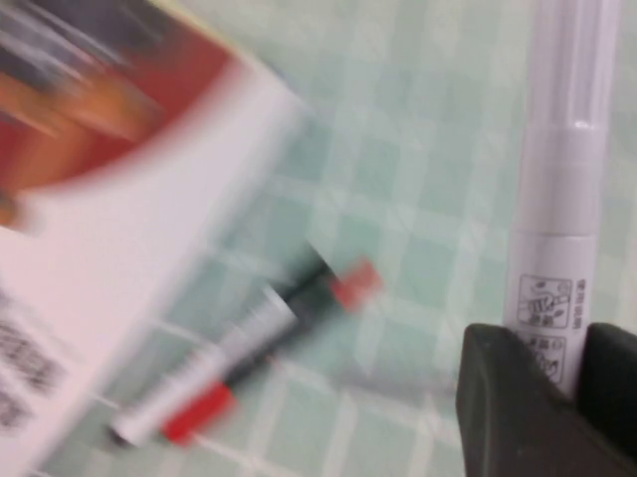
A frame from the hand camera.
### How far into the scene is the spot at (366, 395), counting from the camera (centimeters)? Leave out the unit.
28.8

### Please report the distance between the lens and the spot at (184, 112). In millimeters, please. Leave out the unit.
339

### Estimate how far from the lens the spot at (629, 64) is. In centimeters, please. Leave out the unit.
31.8

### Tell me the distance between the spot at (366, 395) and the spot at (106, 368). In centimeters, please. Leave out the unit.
13.4

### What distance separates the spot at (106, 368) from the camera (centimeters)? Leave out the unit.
31.0

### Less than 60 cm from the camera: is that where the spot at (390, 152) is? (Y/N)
Y

